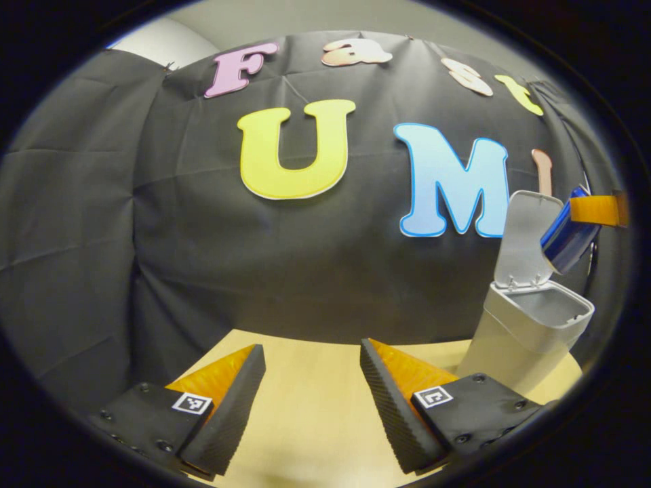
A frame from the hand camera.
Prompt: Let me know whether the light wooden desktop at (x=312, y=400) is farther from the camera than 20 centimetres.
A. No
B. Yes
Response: B

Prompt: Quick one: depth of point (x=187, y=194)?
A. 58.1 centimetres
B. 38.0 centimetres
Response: A

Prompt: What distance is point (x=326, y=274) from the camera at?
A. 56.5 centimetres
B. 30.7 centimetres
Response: A

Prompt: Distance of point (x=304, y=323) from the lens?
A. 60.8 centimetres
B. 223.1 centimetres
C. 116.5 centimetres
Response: A

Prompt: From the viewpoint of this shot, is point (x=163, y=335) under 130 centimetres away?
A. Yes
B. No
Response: A

